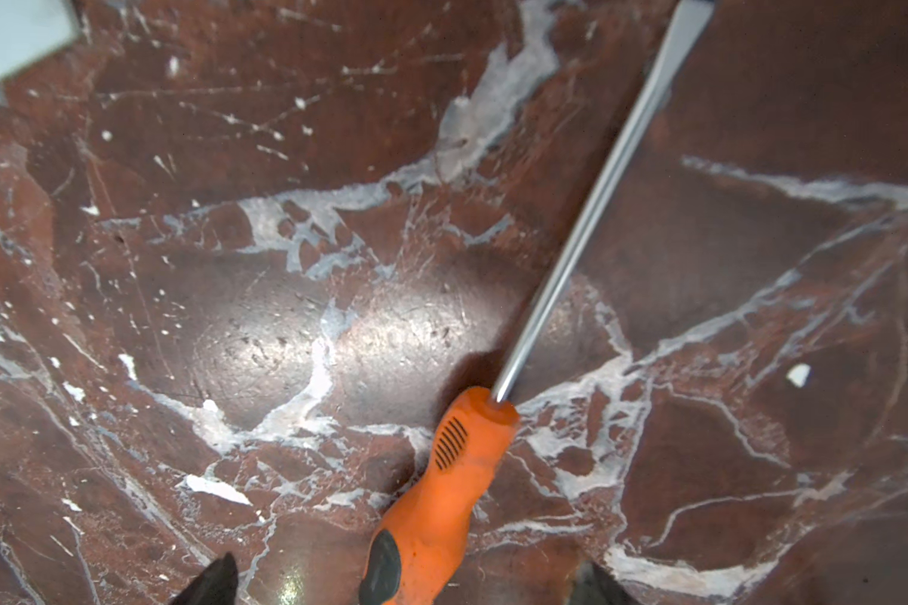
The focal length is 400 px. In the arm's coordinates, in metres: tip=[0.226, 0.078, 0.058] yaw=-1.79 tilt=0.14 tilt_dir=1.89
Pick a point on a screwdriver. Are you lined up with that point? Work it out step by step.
Screwdriver: at (435, 501)
Where the gripper would land: (411, 422)
Offset right in the image ≈ 0.009 m
Offset up in the image ≈ -0.012 m
Image right, in the arm's axes = (cos(yaw), sin(yaw)) = (cos(-1.79), sin(-1.79)) = (-0.217, -0.976)
Image up, in the arm's axes = (-sin(yaw), cos(yaw)) = (0.976, -0.217)
Move = offset right · image right + offset up · image up = 0.009 · (-0.217, -0.976) + (-0.012) · (0.976, -0.217) = (-0.014, -0.006) m
Target = tip + move = (0.226, 0.078) + (-0.014, -0.006) = (0.212, 0.072) m
Distance to move = √((-0.014)² + (-0.006)²) = 0.015 m
Lined up (within 0.02 m)? 0.015 < 0.02, so yes
